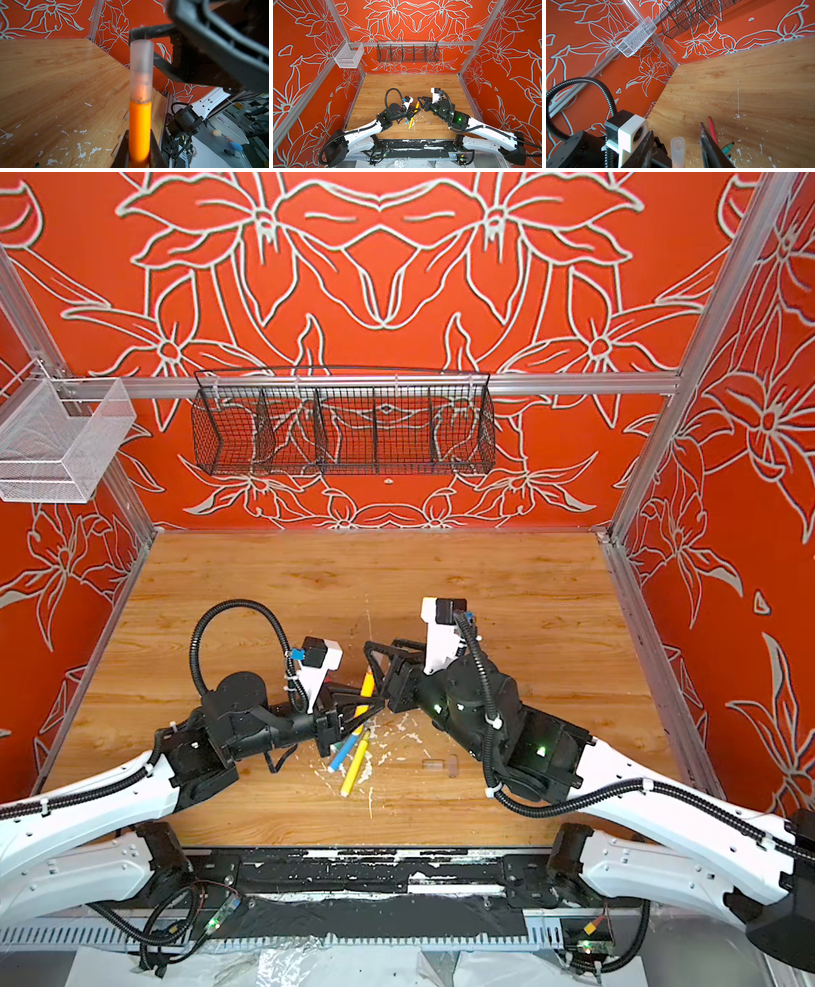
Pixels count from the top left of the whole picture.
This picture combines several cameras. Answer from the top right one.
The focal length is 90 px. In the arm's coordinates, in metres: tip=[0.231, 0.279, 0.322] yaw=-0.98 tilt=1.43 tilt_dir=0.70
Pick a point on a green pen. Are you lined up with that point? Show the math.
Green pen: at (728, 147)
Going straight down, the gripper lands at: (684, 140)
Error right in the picture ≈ -0.015 m, ignoring height (the point only appears right of the landing spot because of the viewpoint)
Error up in the picture ≈ 0.076 m, ignoring height (the point only appears below the landing spot because of the viewpoint)
Picture right, in the arm's axes = (cos(yaw), sin(yaw)) = (cos(-0.98), sin(-0.98)) = (0.557, -0.830)
Picture up, in the arm's axes = (-sin(yaw), cos(yaw)) = (0.830, 0.557)
Move = error right · picture right + error up · picture up = -0.015 · (0.557, -0.830) + 0.076 · (0.830, 0.557) = (0.055, 0.055) m
New position = tip + move = (0.231, 0.279) + (0.055, 0.055) = (0.286, 0.334) m
Distance to move = √(0.055² + 0.055²) = 0.078 m
Lined up (within 0.02 m)? 0.078 ≥ 0.02, so no
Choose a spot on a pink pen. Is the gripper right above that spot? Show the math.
Pink pen: at (711, 130)
Going straight down, the gripper lands at: (684, 140)
Error right in the picture ≈ -0.051 m, ignoring height (the point only appears right of the landing spot because of the viewpoint)
Error up in the picture ≈ 0.136 m
Picture right, in the arm's axes = (cos(yaw), sin(yaw)) = (cos(-0.98), sin(-0.98)) = (0.557, -0.830)
Picture up, in the arm's axes = (-sin(yaw), cos(yaw)) = (0.830, 0.557)
Move = error right · picture right + error up · picture up = -0.051 · (0.557, -0.830) + 0.136 · (0.830, 0.557) = (0.084, 0.118) m
New position = tip + move = (0.231, 0.279) + (0.084, 0.118) = (0.315, 0.397) m
Distance to move = √(0.084² + 0.118²) = 0.145 m
Lined up (within 0.02 m)? 0.145 ≥ 0.02, so no
